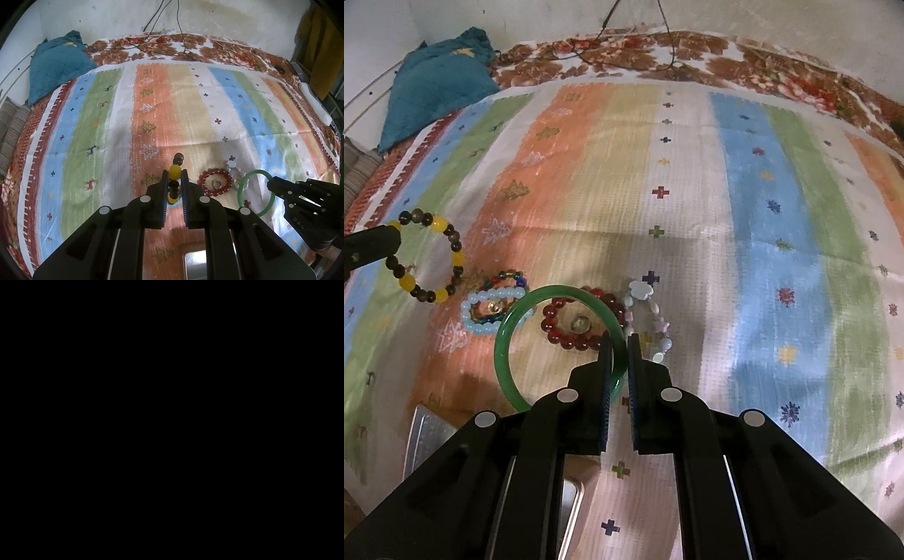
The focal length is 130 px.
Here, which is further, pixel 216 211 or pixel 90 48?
pixel 90 48

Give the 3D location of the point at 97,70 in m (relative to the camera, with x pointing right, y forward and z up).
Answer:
(-0.348, 0.457, 0.320)

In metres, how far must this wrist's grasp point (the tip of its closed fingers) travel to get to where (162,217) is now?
0.065

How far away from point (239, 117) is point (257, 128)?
0.229ft

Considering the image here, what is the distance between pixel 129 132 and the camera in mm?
307

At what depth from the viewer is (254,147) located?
0.312 metres

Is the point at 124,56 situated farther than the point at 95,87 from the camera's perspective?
Yes

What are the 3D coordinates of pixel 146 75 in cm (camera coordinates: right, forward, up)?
(-10.4, 43.8, 24.5)

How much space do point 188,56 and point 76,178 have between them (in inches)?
26.78

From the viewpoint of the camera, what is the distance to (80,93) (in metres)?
0.381

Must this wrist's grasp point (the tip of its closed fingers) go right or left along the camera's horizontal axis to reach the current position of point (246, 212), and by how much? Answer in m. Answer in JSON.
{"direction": "right", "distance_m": 0.043}

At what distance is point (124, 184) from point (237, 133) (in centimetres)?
30.6

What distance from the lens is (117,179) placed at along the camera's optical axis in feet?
0.800

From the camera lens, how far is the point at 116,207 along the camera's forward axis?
0.213 m

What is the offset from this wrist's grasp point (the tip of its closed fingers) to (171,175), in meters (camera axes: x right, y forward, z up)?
(-0.002, -0.011, 0.004)

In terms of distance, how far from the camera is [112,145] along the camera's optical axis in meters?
0.284

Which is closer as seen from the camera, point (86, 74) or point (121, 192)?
point (121, 192)

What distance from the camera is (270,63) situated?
2.173ft

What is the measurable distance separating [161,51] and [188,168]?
594 mm

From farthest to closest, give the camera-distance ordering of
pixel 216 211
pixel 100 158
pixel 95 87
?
pixel 95 87 → pixel 100 158 → pixel 216 211

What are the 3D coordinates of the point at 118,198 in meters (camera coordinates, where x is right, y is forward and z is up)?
(-0.109, 0.224, -0.109)

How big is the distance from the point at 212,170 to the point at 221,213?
22.1 cm

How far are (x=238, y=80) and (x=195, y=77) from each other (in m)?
0.210

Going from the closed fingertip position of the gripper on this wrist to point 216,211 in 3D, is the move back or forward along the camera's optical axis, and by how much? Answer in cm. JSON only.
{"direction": "back", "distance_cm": 6.6}

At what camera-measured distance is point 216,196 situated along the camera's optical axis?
245mm

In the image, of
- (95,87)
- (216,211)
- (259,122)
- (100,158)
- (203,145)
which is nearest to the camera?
(216,211)

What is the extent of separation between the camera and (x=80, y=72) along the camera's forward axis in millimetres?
431
